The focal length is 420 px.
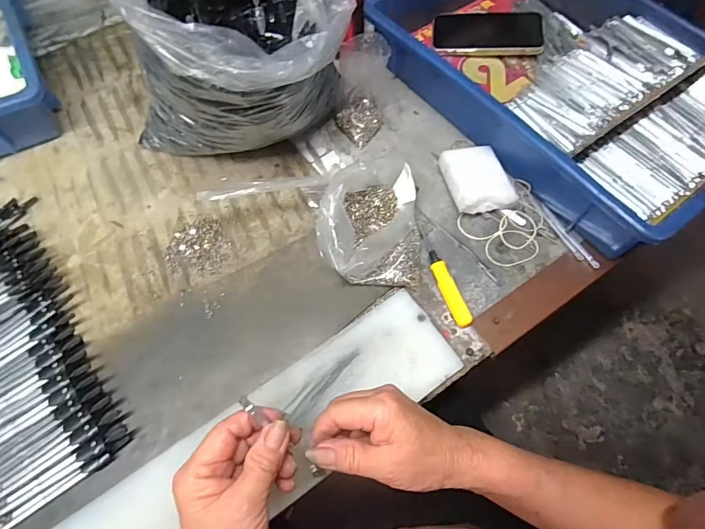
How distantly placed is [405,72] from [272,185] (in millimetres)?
251

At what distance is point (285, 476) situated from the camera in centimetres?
28.4

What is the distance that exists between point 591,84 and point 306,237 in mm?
367

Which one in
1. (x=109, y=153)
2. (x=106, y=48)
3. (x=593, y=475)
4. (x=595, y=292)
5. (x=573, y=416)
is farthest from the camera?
(x=595, y=292)

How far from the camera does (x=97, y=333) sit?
0.40 metres

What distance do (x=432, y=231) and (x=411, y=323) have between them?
0.11m

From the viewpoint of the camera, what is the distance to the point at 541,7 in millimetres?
592

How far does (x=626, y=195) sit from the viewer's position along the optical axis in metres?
0.41

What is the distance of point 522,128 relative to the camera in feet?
1.41

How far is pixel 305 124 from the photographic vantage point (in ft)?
1.52

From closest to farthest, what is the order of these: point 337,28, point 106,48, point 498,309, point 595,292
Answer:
point 337,28
point 498,309
point 106,48
point 595,292

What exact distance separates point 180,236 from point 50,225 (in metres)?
0.15

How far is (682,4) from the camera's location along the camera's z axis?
2.659 feet

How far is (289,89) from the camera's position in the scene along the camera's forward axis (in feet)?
1.26

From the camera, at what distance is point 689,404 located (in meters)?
0.96

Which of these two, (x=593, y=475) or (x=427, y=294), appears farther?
(x=427, y=294)

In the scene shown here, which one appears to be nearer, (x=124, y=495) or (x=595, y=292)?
(x=124, y=495)

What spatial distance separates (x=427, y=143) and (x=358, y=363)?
286mm

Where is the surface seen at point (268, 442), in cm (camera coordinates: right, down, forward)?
(-5.5, 11.5, 27.1)

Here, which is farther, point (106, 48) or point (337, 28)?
point (106, 48)

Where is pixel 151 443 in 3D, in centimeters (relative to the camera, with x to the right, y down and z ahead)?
(-17.2, 15.3, 35.7)

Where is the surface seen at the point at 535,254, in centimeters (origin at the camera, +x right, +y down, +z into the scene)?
(19.3, -1.1, 44.0)

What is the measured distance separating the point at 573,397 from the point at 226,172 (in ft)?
3.02
